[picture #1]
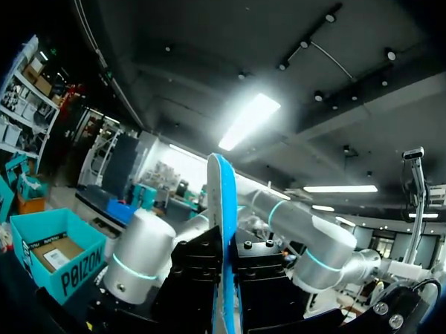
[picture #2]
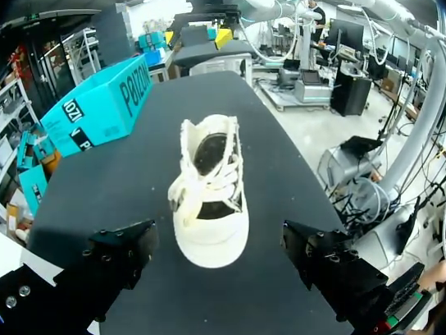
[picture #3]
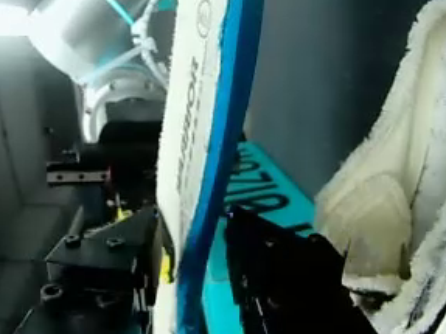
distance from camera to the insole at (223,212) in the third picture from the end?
In camera coordinates, the insole at (223,212) in the third picture from the end has a depth of 0.11m.
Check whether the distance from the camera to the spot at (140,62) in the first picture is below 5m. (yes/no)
Yes
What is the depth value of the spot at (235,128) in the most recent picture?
The camera is separated from the spot at (235,128) in the most recent picture by 0.08m.
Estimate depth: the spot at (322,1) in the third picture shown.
The z-distance from the camera to the spot at (322,1) in the third picture shown is 0.31m.
